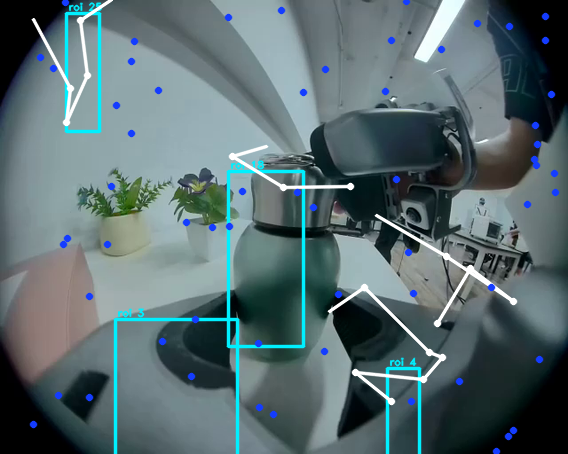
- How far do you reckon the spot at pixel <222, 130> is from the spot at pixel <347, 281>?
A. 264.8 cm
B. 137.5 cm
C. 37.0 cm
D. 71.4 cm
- D
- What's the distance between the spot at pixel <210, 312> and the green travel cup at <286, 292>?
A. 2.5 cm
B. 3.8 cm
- B
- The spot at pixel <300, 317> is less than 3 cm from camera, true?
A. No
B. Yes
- A
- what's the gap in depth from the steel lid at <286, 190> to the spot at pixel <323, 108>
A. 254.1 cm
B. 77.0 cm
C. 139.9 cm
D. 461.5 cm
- A
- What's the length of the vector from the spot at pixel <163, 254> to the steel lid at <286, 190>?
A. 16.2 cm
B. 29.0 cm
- B
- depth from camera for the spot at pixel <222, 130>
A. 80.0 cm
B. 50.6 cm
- B
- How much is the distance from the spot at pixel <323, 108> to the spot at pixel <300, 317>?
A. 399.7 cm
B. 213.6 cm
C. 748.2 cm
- A
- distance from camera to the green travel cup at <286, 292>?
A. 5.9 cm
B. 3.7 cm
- A
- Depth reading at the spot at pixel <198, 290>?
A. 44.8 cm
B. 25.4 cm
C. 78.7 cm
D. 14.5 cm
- D
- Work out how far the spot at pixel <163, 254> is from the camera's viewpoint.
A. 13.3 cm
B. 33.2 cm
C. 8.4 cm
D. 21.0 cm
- D
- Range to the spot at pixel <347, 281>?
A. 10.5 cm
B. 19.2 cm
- B
